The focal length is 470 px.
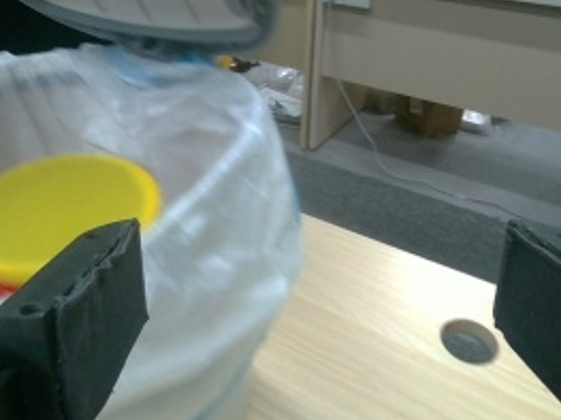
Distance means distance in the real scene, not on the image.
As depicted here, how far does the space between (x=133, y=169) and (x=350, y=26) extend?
4.982 feet

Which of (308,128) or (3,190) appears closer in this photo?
(3,190)

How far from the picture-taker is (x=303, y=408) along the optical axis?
361 mm

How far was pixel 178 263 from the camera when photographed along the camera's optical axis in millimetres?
162

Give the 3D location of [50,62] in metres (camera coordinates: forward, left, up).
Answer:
(0.261, 0.131, 0.084)

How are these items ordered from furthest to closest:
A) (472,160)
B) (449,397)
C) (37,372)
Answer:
(472,160) > (449,397) > (37,372)

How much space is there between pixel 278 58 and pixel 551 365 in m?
1.786

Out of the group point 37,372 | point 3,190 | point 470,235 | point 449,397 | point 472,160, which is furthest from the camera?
point 472,160

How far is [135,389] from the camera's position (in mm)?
152

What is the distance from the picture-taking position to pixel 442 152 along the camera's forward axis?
185.1 centimetres

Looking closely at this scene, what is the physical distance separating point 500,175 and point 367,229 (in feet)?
2.029

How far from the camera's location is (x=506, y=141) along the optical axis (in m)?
1.924

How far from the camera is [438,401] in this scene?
36.7 cm

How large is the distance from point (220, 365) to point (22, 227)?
91 mm

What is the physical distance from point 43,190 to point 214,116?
0.308 ft

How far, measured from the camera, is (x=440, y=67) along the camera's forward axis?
1.473 meters

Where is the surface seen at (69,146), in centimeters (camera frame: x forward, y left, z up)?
(27.2, 12.5, 3.8)

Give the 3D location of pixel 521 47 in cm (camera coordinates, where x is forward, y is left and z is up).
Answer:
(132.6, -69.1, 46.5)

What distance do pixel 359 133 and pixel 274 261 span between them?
1821 mm

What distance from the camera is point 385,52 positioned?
5.059ft

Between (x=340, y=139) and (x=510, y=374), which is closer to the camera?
(x=510, y=374)

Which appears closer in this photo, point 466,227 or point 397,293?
point 397,293

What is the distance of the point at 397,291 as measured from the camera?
0.457 m
